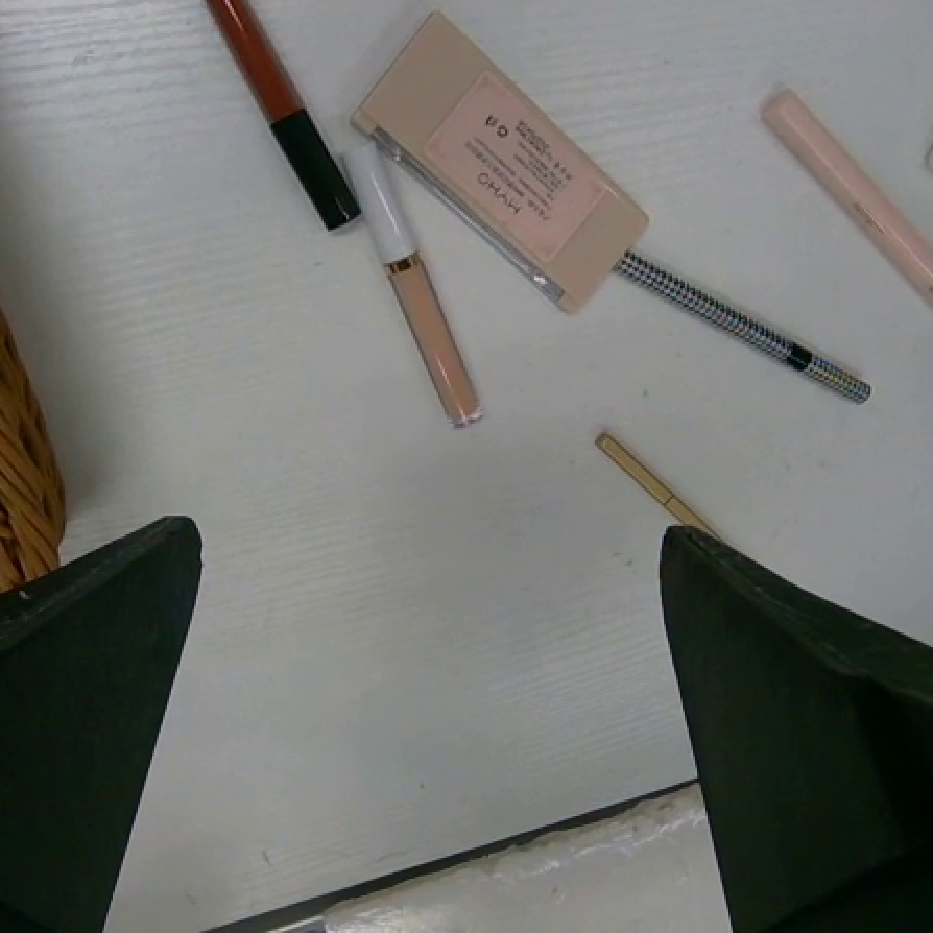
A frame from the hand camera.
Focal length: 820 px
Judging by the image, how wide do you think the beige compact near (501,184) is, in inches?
1.7 in
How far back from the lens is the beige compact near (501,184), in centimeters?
27.9 cm
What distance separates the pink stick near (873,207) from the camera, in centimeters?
31.7 cm
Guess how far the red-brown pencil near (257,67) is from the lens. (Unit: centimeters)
25.3 cm
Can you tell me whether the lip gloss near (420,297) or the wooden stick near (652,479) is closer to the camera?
the lip gloss
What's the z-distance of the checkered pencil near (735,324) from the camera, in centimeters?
31.6 cm
